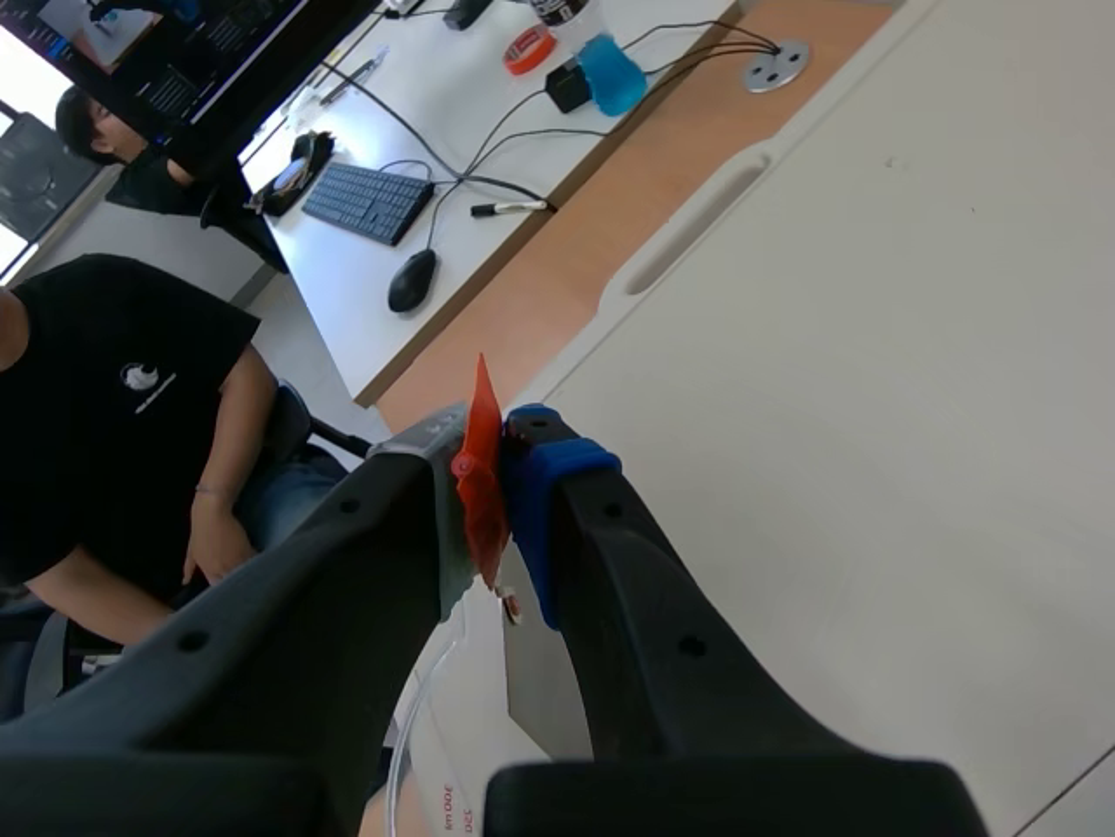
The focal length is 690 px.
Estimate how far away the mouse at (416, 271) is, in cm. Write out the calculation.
Actual size ≈ 10.0 cm
Opposite edges: (397, 313), (428, 249)
Apparent size = sqrt((428 - 397)^2 + (313 - 249)^2) = 71 px
Distance = focal length * actual size / apparent size = 690 * 10.0 / 71 = 97.2 cm
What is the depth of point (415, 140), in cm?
115.9
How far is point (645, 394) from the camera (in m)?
0.326
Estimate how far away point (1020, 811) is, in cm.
18.6
